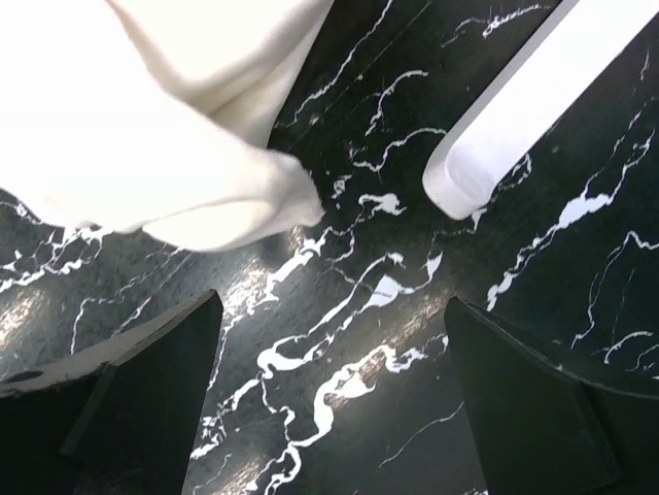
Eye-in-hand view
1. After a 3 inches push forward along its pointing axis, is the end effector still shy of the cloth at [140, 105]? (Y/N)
N
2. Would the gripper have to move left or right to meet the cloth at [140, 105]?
Going by the photo, left.
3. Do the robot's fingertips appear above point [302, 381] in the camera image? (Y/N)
Y.
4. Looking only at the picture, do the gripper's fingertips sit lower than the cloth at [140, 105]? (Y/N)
Y.
